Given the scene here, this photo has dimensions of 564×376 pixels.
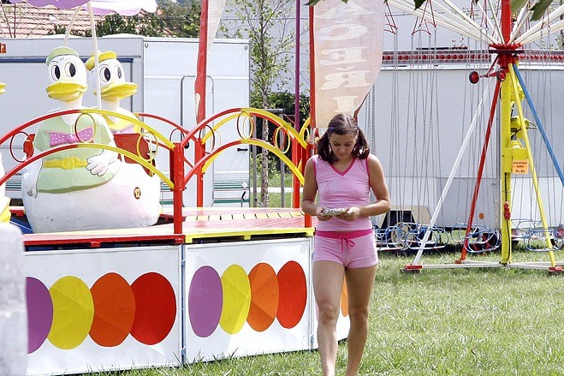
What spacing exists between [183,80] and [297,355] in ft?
67.9

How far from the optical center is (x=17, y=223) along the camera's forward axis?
20.1m

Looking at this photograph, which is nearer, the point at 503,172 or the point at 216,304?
the point at 216,304

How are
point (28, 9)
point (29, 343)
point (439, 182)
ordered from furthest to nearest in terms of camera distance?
point (28, 9) > point (439, 182) > point (29, 343)

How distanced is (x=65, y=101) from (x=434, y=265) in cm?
1020

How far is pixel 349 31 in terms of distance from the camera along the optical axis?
17.2 meters

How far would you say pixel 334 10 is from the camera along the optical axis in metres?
17.2

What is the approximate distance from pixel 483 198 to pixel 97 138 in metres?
14.9

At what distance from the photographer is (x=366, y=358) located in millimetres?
16145

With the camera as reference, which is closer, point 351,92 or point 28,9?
point 351,92

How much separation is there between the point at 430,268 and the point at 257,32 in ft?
85.3

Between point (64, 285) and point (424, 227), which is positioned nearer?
point (64, 285)

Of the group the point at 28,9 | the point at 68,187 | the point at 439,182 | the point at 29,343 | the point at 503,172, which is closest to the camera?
the point at 29,343

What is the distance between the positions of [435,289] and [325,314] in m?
10.4

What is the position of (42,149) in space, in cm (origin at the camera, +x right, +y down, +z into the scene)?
(-190, -31, 1887)

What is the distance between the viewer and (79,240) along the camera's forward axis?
15470 millimetres

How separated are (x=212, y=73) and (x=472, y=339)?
805 inches

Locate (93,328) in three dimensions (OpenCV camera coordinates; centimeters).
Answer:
(-124, 92, 1564)

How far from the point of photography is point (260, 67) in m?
53.3

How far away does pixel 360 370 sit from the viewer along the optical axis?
15412 millimetres

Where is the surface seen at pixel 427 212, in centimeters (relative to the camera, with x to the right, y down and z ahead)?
(205, 35, 3330)

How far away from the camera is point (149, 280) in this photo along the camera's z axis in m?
16.1

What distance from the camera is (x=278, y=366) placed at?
16.0m
